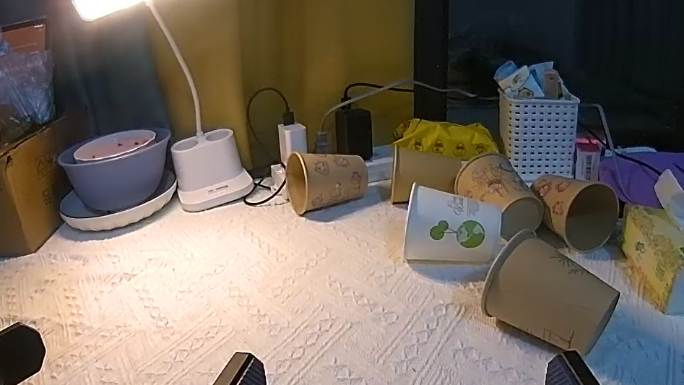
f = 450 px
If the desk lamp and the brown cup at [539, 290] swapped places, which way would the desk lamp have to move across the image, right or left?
right
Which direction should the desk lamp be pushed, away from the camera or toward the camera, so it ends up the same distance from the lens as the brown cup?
toward the camera
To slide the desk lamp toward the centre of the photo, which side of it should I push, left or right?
left
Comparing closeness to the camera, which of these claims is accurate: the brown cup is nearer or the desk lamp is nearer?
the brown cup is nearer
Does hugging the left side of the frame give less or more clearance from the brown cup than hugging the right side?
more
